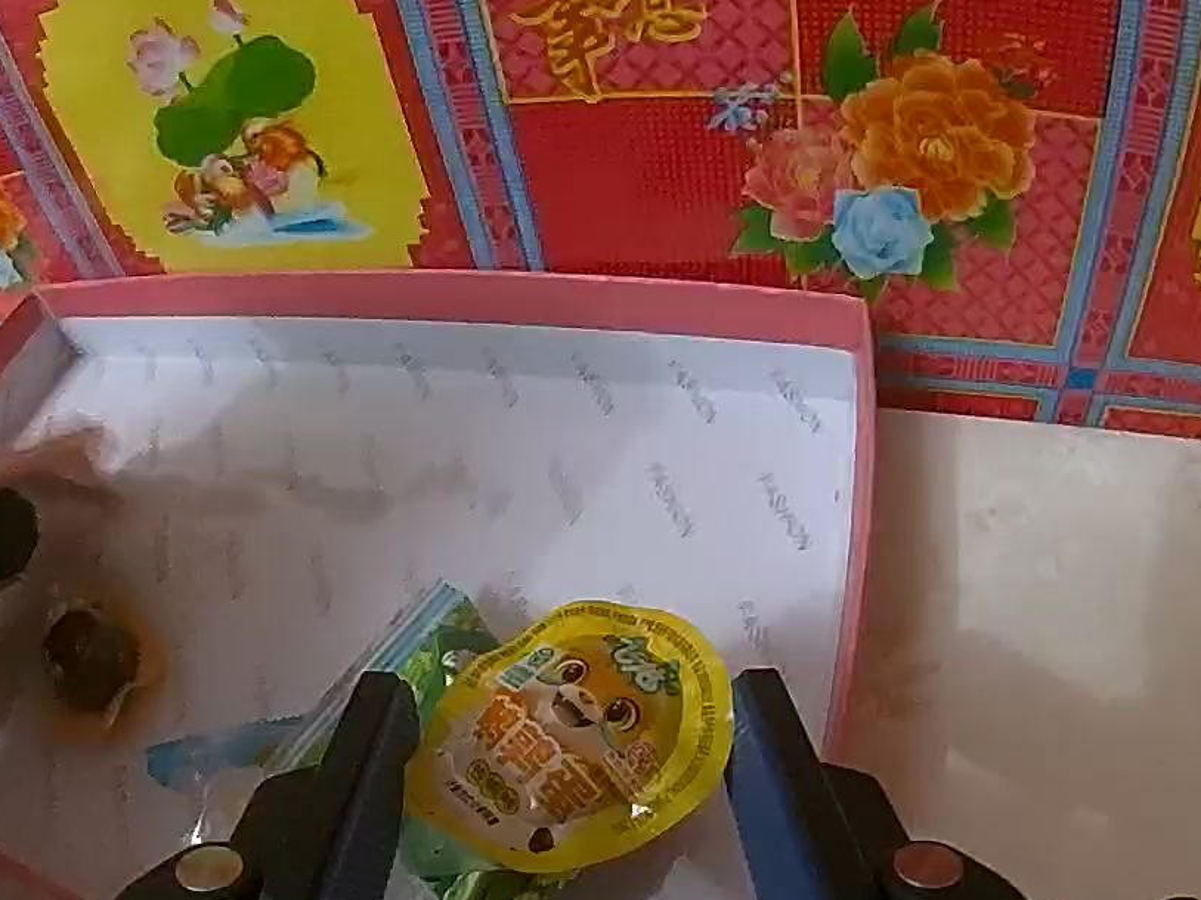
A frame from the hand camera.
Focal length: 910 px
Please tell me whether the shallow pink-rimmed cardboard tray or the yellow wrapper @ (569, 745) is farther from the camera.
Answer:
the shallow pink-rimmed cardboard tray
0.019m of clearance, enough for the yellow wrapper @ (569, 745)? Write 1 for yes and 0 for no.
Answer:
0
